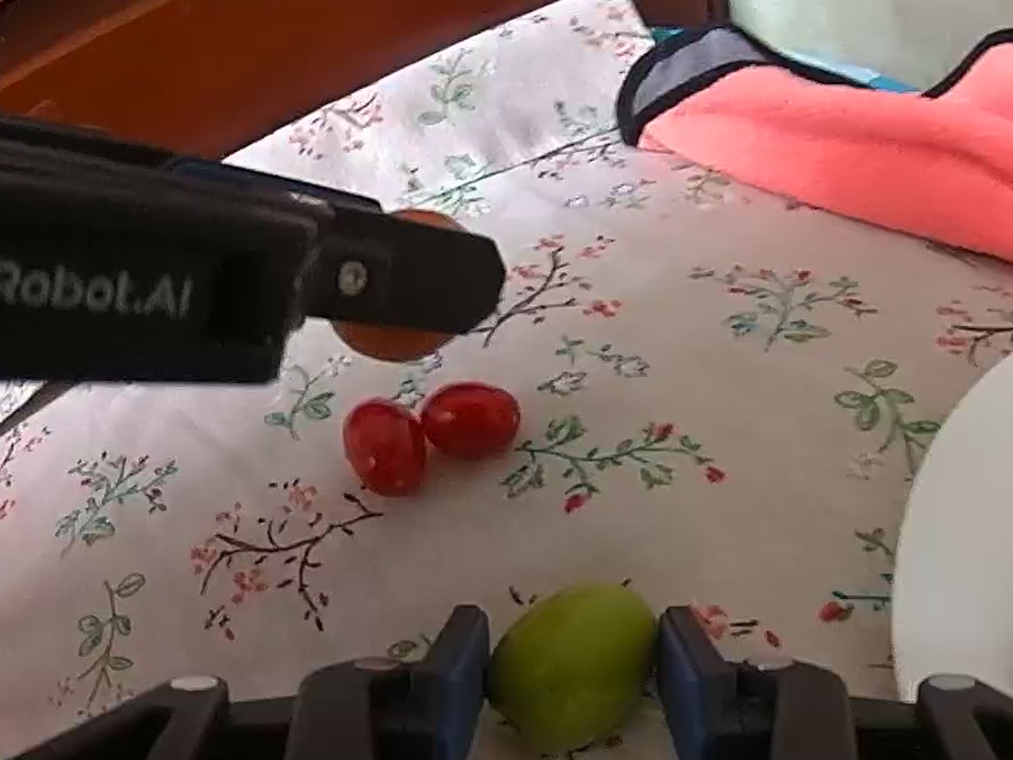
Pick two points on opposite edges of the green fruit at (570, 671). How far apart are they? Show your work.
Actual size ≈ 3.1 cm
Opposite edges: (511, 725), (647, 604)
Size in pixels = √((647 - 511)² + (725 - 604)²) = 182 px
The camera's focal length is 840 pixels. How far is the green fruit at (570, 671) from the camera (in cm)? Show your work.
Depth = focal length × actual size / size in pixels = 840 × 3.1 / 182 = 14.3 cm
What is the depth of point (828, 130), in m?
0.270
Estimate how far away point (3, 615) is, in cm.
21.3
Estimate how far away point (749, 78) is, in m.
0.275
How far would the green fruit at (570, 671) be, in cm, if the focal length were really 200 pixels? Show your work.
Depth = focal length × actual size / size in pixels = 200 × 3.1 / 182 = 3.4 cm
